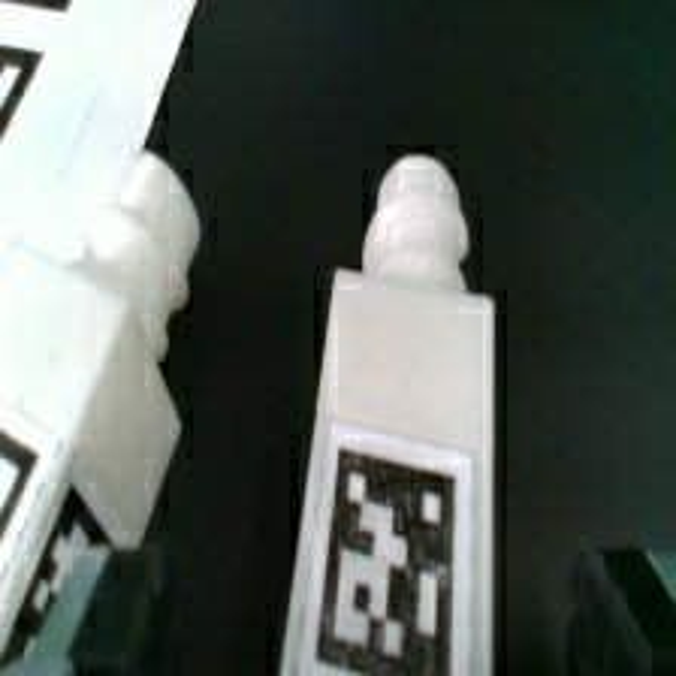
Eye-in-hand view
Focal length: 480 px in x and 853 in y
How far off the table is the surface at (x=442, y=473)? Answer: 2.9 centimetres
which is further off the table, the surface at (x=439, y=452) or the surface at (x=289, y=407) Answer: the surface at (x=439, y=452)
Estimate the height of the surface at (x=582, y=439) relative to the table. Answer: 0.0 centimetres
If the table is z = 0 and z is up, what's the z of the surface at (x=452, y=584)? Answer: 3.0 centimetres
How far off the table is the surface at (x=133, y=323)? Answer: 2.7 centimetres
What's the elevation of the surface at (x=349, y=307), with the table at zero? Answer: 2.9 centimetres
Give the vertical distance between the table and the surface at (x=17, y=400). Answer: 3.0 centimetres
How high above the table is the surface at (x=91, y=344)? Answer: 3.0 centimetres
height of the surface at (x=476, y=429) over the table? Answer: 2.9 centimetres
